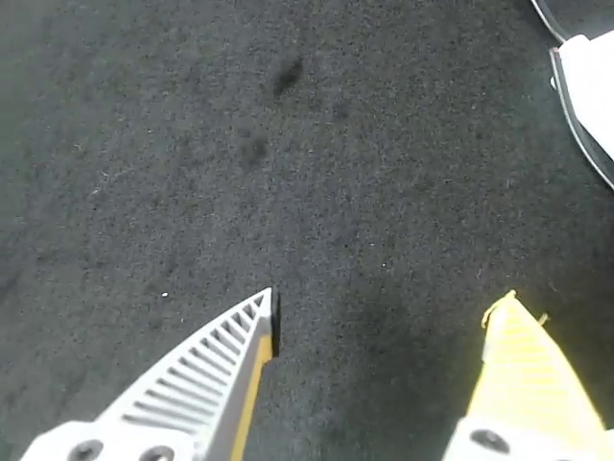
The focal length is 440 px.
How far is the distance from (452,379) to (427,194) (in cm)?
7.2

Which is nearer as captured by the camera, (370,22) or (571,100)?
(571,100)

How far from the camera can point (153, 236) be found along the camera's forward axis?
191 mm

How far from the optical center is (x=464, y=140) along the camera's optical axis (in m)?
0.18

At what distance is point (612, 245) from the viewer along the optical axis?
16.5cm

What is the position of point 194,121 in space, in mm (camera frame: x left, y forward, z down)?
(48, 206, -49)

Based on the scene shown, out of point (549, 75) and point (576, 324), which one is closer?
point (576, 324)

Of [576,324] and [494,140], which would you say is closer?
[576,324]

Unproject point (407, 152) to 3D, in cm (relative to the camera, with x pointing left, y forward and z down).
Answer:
(-4.7, 18.7, -3.1)

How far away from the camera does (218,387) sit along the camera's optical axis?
0.292 ft

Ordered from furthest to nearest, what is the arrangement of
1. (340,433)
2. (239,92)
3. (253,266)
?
1. (239,92)
2. (253,266)
3. (340,433)

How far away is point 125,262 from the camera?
19.0cm

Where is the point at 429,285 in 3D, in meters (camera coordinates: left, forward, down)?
(-0.051, 0.169, 0.024)

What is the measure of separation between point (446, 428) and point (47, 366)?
0.16 metres

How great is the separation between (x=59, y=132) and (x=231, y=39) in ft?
0.31

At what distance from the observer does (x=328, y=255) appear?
17.8 centimetres

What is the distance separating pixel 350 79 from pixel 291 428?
15.0 cm

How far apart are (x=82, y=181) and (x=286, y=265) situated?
0.10 metres

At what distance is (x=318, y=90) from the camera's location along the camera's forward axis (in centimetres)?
20.2

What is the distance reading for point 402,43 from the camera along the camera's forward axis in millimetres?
203

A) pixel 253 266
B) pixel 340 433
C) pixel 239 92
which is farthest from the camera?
pixel 239 92

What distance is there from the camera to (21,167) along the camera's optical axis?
0.21 m
